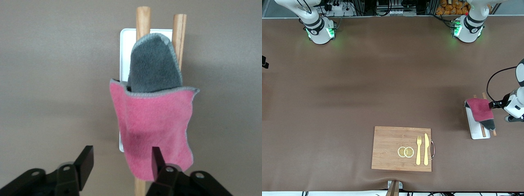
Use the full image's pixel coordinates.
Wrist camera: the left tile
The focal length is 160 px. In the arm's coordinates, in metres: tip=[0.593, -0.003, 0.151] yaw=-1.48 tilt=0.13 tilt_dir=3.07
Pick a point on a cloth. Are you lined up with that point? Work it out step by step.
Cloth: at (157, 122)
Where the gripper would land: (124, 142)
Gap right in the image ≈ 0.039 m
Gap up in the image ≈ 0.032 m
Image right, in the arm's axes = (cos(yaw), sin(yaw)) = (cos(-1.48), sin(-1.48)) = (0.091, -0.996)
Image up, in the arm's axes = (-sin(yaw), cos(yaw)) = (0.996, 0.091)
Move = gap right * image right + gap up * image up = 0.039 * (0.091, -0.996) + 0.032 * (0.996, 0.091) = (0.035, -0.036) m
Target = tip + move = (0.593, -0.003) + (0.035, -0.036) = (0.628, -0.039) m
Length of the move = sqrt(0.035^2 + (-0.036)^2) = 0.050 m
Lined up (within 0.02 m)? 0.050 >= 0.02, so no
